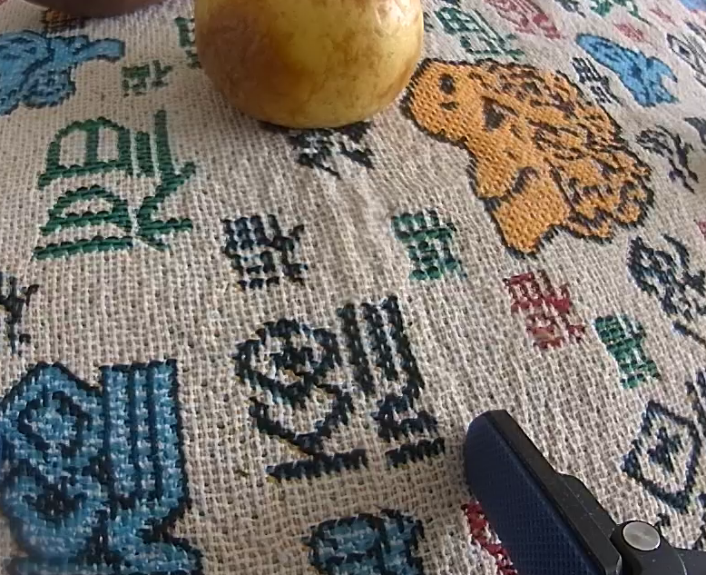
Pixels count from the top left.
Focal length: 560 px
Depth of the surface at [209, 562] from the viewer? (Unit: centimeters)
9.5 centimeters.
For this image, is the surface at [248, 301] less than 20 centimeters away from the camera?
Yep.
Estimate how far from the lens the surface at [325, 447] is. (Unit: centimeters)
11.2 centimeters.
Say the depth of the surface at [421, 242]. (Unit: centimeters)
14.6 centimeters.
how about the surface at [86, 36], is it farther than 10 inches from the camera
Nope.
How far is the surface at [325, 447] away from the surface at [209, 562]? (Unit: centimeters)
3.3 centimeters.
